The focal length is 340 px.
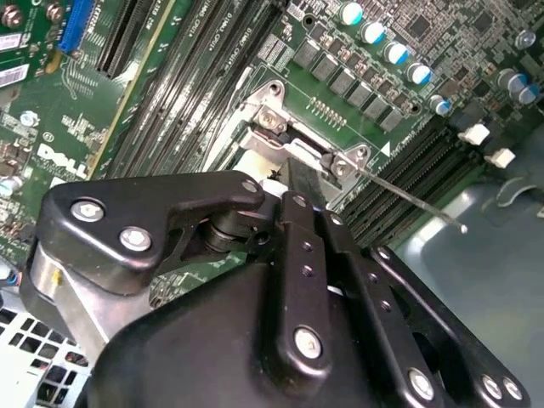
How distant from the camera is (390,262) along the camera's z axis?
11.8 cm

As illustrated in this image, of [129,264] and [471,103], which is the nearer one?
[129,264]

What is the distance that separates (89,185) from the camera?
7.6 centimetres

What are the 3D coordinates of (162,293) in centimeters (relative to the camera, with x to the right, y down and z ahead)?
(-7.5, 6.3, 23.3)

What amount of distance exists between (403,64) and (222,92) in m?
0.084

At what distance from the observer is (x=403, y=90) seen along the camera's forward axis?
0.521 ft

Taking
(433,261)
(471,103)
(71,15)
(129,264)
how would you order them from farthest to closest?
(433,261)
(471,103)
(71,15)
(129,264)

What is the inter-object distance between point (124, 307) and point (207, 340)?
0.020 meters

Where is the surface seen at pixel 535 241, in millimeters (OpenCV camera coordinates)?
(117, 17, 147)

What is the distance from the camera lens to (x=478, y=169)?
0.180 metres

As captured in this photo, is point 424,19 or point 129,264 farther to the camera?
point 424,19

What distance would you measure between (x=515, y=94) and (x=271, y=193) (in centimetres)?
12.5

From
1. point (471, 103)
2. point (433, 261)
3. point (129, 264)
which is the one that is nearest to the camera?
point (129, 264)

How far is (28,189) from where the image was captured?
19.1 cm

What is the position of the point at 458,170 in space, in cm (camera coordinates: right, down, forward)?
(10.0, -1.7, 17.8)

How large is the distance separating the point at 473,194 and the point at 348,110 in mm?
88

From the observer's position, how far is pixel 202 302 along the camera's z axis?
6.9cm

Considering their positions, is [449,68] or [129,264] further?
[449,68]

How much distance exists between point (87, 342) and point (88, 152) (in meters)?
0.139

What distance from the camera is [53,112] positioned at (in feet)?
0.547

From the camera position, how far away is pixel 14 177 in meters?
0.186

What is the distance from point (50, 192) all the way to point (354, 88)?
0.424 ft

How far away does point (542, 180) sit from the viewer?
0.506 feet
